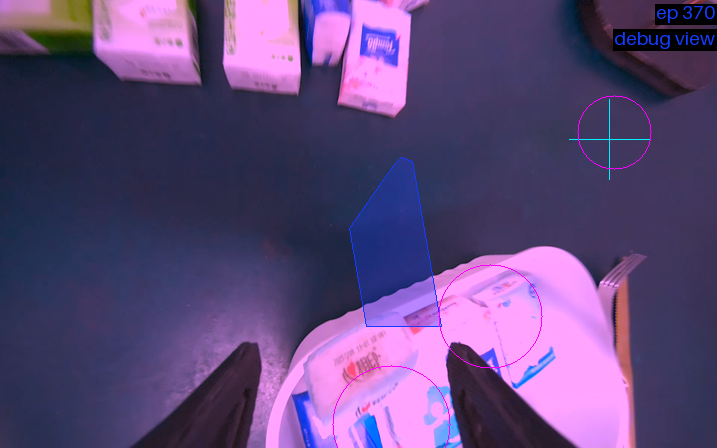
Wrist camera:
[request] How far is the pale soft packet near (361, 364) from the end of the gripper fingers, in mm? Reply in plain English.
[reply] From the end effector fingertips to the pale soft packet near (361, 364) it is 35mm.
